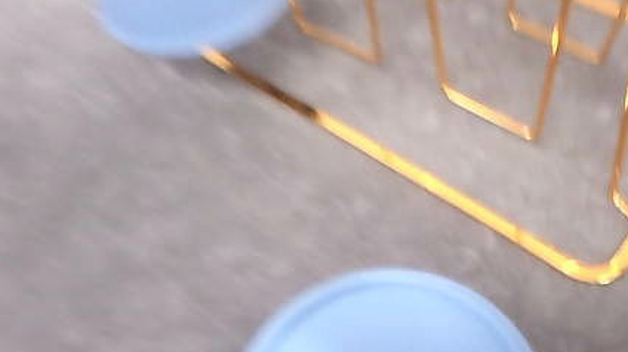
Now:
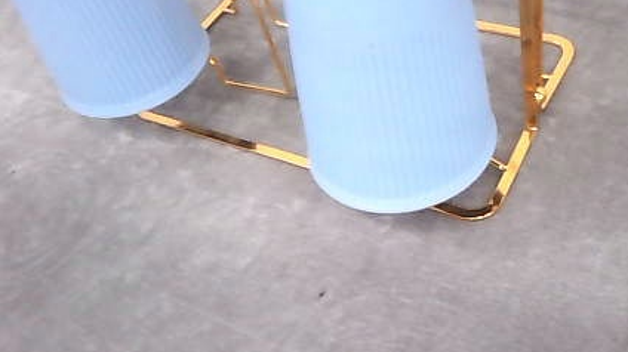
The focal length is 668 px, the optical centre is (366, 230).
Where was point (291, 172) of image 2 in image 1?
[359, 161]
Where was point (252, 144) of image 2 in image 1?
[319, 114]
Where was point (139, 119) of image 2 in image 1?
[192, 52]
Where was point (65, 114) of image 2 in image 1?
[106, 28]
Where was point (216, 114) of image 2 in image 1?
[282, 66]
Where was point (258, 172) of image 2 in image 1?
[320, 152]
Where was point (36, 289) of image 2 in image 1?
[28, 243]
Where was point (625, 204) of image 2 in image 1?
out of view
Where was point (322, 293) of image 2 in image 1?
hidden
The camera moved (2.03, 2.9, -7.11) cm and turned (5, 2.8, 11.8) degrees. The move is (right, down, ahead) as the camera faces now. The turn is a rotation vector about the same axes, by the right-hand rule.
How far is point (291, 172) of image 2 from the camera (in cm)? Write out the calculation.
Same point in image 1: (359, 161)
Lens distortion: small
Corrected for the turn = (359, 161) rotated by (-5, -2.8, -11.8) degrees = (319, 225)
Parallax in y = 225 − 172 = 53 px
Pixels from centre = 225 − 230 = -5 px
Depth = (focal length × move down − pixels from centre × move ahead) ÷ parallax = (668 × 2.9 − (-5) × (-7.11)) ÷ 53 = (1937.2 − 35.55) ÷ 53 = 1901.65 ÷ 53 = 35.9 cm
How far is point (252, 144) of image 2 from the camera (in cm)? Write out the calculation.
Same point in image 1: (319, 114)
Lens distortion: small
Corrected for the turn = (319, 114) rotated by (-5, -2.8, -11.8) degrees = (270, 188)
Parallax in y = 188 − 144 = 44 px
Pixels from centre = 188 − 230 = -42 px
Depth = (focal length × move down − pixels from centre × move ahead) ÷ parallax = (668 × 2.9 − (-42) × (-7.11)) ÷ 44 = (1937.2 − 298.62) ÷ 44 = 1638.58 ÷ 44 = 37.2 cm
